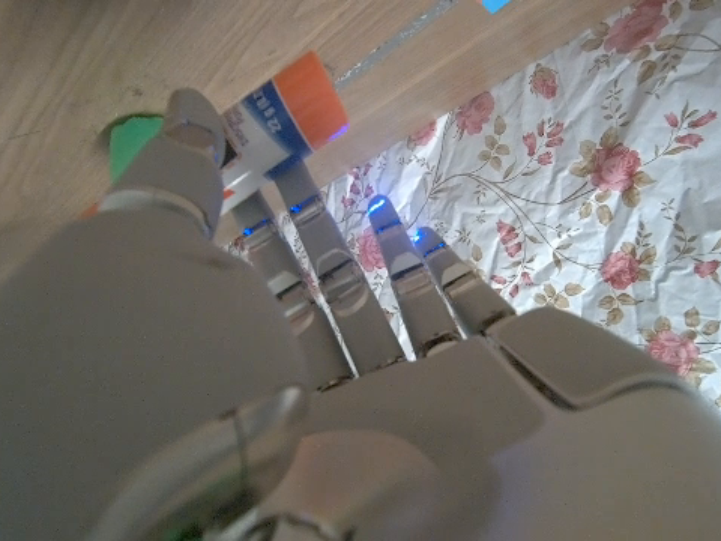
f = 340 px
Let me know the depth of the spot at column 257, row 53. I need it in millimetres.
The spot at column 257, row 53 appears at a camera distance of 251 mm.
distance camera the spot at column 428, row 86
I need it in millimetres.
Looking through the camera, the spot at column 428, row 86 is about 414 mm away.
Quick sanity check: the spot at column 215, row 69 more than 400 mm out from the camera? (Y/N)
N
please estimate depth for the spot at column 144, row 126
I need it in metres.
The spot at column 144, row 126 is at a depth of 0.266 m.
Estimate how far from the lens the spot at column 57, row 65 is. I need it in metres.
The camera is separated from the spot at column 57, row 65 by 0.202 m.
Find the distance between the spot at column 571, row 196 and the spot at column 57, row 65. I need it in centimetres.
Taking depth into account, the spot at column 571, row 196 and the spot at column 57, row 65 are 53.2 cm apart.
